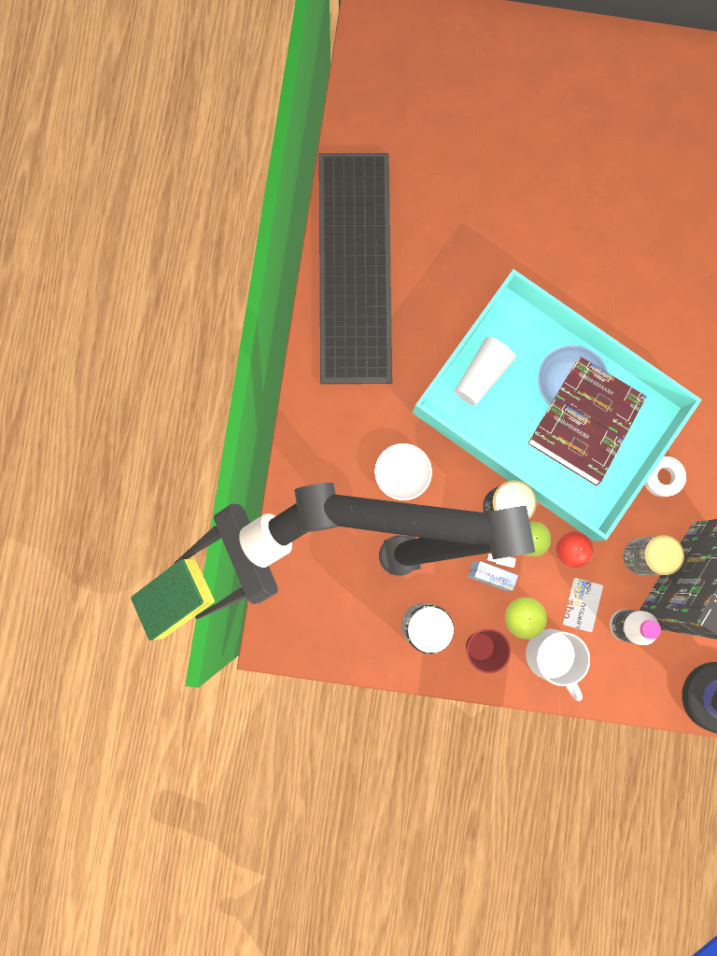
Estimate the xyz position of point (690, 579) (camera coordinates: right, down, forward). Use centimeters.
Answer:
(53.9, 16.4, 144.2)

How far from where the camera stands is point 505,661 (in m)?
1.483

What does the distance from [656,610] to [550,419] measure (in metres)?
0.368

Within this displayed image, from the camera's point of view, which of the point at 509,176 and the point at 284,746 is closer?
the point at 509,176

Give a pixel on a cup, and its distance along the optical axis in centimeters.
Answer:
(485, 370), 155.8 centimeters

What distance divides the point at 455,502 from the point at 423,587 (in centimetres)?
16.2

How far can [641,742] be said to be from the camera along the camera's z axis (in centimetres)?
235.1

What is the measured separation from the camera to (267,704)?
2.341m

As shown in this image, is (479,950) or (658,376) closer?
(658,376)

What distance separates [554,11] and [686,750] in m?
1.808

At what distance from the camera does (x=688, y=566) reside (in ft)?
4.875

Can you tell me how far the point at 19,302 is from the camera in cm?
244.3

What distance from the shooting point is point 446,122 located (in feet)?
5.487

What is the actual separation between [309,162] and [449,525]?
1.085 meters

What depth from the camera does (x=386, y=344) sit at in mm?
1610

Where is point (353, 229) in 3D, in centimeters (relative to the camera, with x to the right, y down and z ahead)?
(-0.9, -45.6, 162.8)

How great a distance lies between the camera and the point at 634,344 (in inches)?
64.32

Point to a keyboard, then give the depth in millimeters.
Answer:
(355,269), 1623 millimeters

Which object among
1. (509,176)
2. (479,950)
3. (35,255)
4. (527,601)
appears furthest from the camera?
(35,255)
